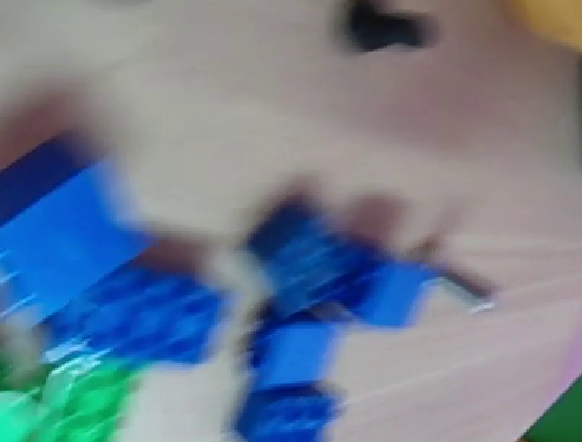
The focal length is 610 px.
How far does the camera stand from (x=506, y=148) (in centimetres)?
34.3

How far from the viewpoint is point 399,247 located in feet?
1.00

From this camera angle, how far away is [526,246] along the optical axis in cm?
41.1

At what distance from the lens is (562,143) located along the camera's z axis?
394 mm

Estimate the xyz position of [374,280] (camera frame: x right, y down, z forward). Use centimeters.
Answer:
(3.5, 2.5, 25.3)

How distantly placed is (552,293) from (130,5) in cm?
43.4

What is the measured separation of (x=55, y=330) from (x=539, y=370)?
49.6 centimetres

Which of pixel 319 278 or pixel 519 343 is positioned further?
pixel 519 343

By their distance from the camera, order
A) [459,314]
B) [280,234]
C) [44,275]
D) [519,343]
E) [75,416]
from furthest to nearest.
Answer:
1. [519,343]
2. [459,314]
3. [280,234]
4. [75,416]
5. [44,275]

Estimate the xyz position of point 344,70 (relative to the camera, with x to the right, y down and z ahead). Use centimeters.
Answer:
(2.2, -6.0, 23.8)

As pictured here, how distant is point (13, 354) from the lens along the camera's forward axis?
7.45 inches

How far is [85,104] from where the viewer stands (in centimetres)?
17.6

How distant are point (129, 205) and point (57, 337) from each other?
50 mm

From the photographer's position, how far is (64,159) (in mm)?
159

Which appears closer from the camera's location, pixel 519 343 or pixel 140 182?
pixel 140 182

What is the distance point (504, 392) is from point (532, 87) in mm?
284

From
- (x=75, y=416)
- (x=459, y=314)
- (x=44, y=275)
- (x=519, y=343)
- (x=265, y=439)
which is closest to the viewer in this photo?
(x=44, y=275)

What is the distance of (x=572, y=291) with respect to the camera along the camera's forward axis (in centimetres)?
52.0

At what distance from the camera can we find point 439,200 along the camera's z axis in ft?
1.03

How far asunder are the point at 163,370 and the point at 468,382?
0.28 metres

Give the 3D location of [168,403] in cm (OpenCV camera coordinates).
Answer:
(-5.1, 7.7, 24.4)

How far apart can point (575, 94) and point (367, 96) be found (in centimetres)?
21.5

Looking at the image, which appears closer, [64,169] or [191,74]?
[64,169]
